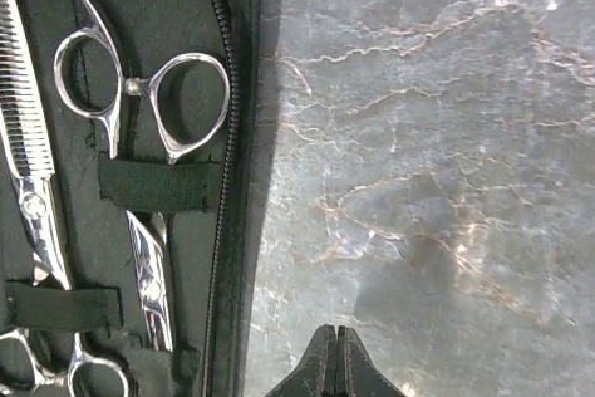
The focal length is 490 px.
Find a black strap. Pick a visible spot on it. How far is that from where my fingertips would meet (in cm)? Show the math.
Where the fingertips would meet: pixel (337, 340), depth ≈ 14.9 cm
Black strap: pixel (64, 305), depth ≈ 18.2 cm
Ahead = object depth - fingertip depth = 18.2 - 14.9 = 3.3 cm
Right of the fingertips ≈ -10.2 cm
Down from the fingertips ≈ -0.8 cm
Total distance = sqrt(ahead^2 + right^2 + down^2) = sqrt(3.3^2 + (-10.2)^2 + (-0.8)^2) = 10.8 cm
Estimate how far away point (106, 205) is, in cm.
17.2
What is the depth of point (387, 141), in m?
0.15
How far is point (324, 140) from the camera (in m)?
0.16
